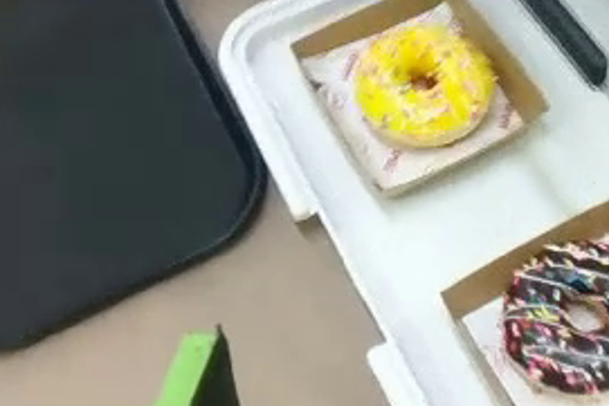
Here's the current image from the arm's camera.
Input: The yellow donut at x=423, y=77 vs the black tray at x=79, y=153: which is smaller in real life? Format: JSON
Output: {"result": "yellow donut"}
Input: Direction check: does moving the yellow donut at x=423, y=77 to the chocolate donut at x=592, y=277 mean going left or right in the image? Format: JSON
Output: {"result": "right"}
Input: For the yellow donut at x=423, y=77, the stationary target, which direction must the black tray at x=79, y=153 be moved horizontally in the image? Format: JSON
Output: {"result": "right"}
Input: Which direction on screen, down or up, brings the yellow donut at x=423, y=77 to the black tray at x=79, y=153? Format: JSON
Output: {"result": "down"}
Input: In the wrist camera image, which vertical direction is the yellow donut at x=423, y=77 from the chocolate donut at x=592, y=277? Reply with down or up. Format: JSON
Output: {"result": "up"}
